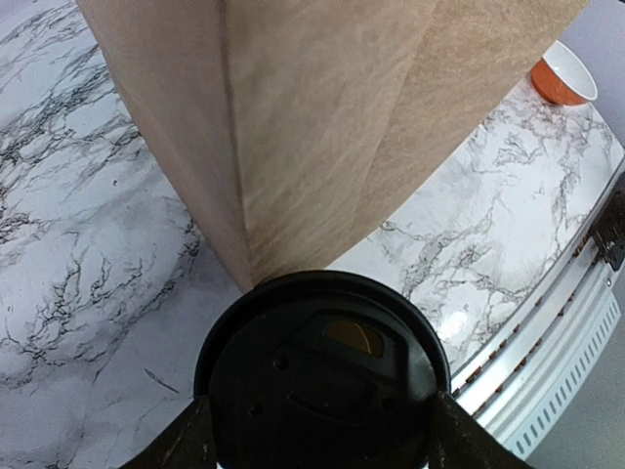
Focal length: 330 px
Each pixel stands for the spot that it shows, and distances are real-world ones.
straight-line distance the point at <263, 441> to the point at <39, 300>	23 centimetres.
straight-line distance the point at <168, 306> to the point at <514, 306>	29 centimetres.
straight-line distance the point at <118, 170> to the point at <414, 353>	26 centimetres.
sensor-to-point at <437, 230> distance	26 centimetres.
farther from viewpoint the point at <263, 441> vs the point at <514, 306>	The point at <514, 306>.
